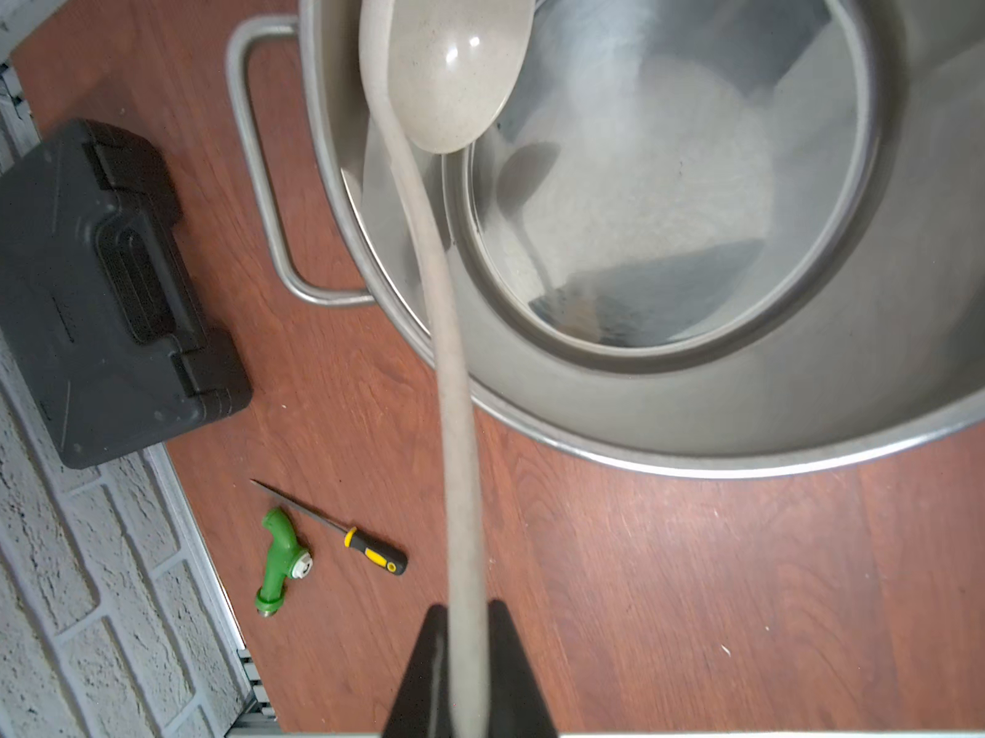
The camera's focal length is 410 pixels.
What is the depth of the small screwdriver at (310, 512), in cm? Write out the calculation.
True size ~ 17.1 cm
Opposite edges: (252, 479), (405, 567)
Size in the image = sqrt((405 - 252)**2 + (567 - 479)**2) = 177 px
Distance = focal length * true size / size in the image = 410 * 17.1 / 177 = 39.6 cm
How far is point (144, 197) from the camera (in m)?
0.326
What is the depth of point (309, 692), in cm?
44.3
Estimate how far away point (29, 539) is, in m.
0.369
